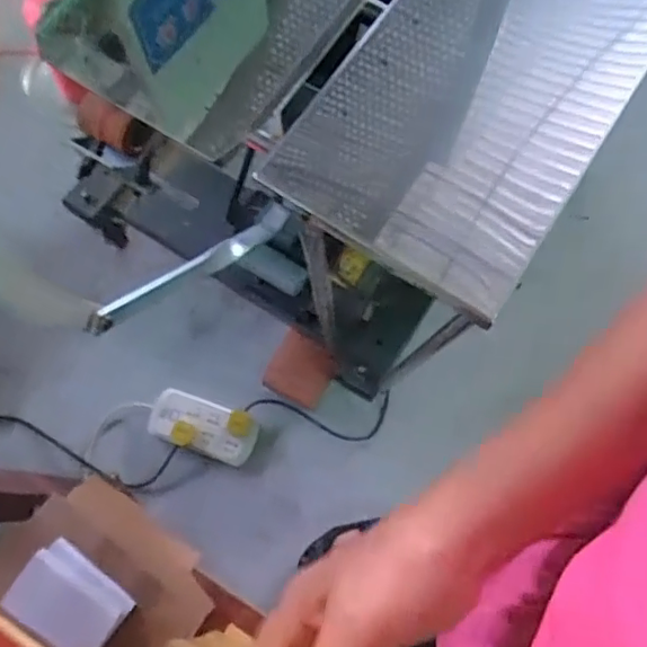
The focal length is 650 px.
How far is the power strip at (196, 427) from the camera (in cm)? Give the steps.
Edges: (151, 407), (254, 446)
Actual span ≈ 22.0 cm
Span in pixels = sqrt((254 - 151)^2 + (446 - 407)^2) = 110 px
Distance = focal length * actual span / span in pixels = 650 * 22.0 / 110 = 130.0 cm
